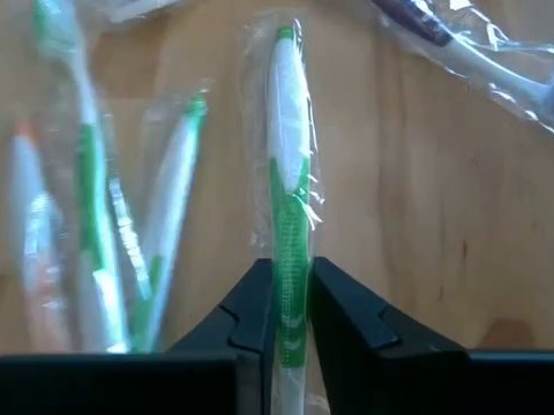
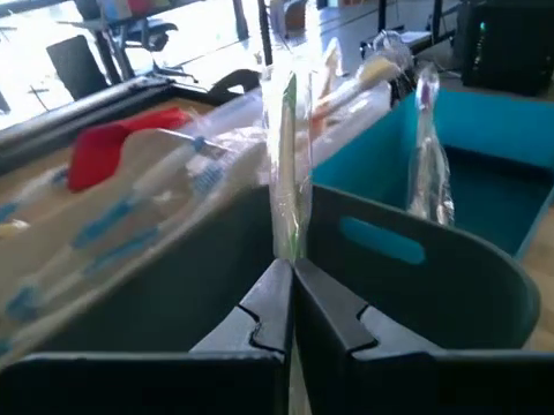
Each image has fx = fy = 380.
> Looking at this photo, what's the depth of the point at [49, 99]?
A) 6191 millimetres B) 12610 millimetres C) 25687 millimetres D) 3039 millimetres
D) 3039 millimetres
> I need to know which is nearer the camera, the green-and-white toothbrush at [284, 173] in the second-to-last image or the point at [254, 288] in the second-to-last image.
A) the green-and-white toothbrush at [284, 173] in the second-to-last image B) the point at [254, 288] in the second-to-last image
B) the point at [254, 288] in the second-to-last image
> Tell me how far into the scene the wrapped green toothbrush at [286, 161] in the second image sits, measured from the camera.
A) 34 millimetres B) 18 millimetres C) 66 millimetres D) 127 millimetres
D) 127 millimetres
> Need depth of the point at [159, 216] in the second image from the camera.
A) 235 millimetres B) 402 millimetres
A) 235 millimetres
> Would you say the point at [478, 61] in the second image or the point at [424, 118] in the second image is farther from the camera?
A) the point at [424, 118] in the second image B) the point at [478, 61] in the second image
B) the point at [478, 61] in the second image
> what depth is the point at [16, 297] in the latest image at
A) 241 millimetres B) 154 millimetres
A) 241 millimetres
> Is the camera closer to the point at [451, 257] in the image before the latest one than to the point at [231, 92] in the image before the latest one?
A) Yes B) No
A) Yes
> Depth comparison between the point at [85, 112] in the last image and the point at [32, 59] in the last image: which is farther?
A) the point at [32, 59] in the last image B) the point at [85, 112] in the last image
A) the point at [32, 59] in the last image
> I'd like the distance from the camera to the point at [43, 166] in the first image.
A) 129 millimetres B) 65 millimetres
A) 129 millimetres
